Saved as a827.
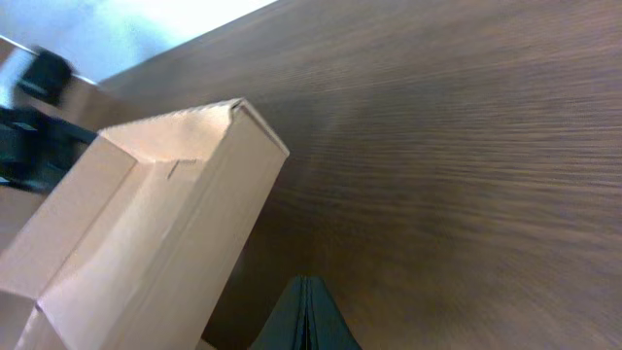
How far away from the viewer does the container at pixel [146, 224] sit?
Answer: Approximately 21.8 centimeters
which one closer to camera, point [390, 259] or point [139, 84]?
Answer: Point [390, 259]
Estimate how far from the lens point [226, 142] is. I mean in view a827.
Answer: Approximately 13.7 centimeters
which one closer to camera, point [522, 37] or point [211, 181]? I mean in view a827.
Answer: Point [211, 181]
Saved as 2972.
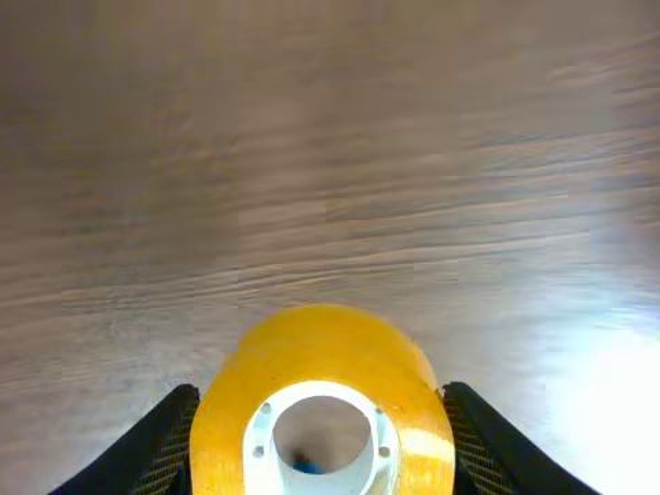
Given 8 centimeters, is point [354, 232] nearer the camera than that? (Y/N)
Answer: N
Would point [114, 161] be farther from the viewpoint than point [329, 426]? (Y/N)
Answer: N
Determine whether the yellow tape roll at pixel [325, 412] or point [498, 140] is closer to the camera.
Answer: Point [498, 140]
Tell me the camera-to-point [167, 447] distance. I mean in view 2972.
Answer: Approximately 7.3 centimeters
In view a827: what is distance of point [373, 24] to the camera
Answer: Approximately 25.5 centimeters
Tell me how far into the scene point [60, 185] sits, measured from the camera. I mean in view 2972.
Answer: Approximately 14.4 centimeters
